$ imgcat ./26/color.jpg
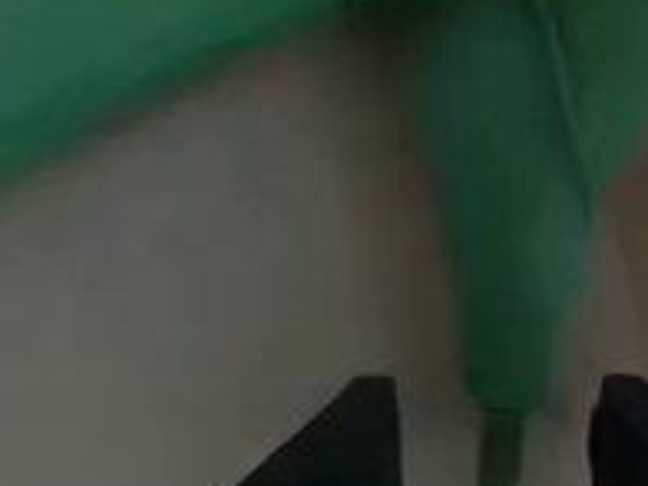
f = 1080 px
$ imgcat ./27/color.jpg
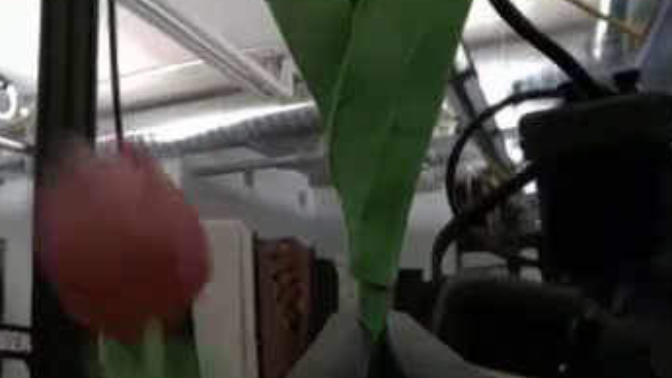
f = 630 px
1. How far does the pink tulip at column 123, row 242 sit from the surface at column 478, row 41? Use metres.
4.584m.
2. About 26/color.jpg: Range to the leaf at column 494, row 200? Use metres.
0.108m.
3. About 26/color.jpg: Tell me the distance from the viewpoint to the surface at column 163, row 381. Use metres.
0.126m.
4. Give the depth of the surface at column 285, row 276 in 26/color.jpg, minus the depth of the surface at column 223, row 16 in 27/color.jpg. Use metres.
-3.955m.
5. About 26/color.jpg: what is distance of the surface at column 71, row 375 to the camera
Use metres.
0.126m.
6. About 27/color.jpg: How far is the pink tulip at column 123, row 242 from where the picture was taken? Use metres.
0.143m.
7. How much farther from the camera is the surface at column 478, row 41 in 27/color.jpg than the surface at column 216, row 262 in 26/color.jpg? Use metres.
4.369m.
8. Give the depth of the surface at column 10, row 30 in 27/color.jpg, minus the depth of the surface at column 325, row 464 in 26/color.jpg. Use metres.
3.909m.
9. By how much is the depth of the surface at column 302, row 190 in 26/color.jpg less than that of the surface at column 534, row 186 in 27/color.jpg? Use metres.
0.148m.
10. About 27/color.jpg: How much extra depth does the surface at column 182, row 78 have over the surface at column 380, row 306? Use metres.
4.624m.
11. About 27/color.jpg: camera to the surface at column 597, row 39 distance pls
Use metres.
4.240m.
